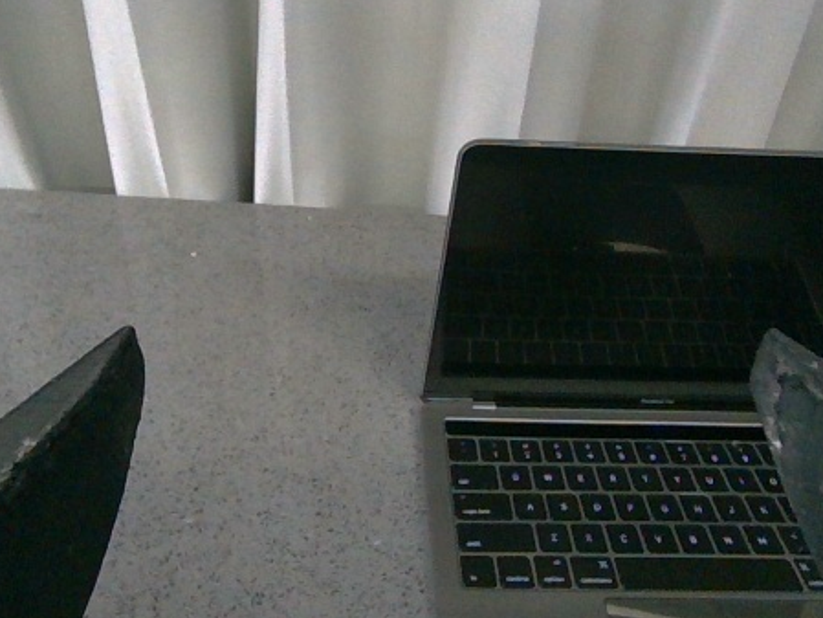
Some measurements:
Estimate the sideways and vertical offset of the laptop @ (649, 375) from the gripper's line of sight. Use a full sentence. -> Aiming the tool tip at the laptop @ (649, 375) without moving forward requires 6.1 inches right and 9.2 inches down.
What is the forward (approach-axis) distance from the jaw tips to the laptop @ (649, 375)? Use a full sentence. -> Projected onto the approach axis, the distance from the fingertips to the laptop @ (649, 375) comes to 9.6 inches.
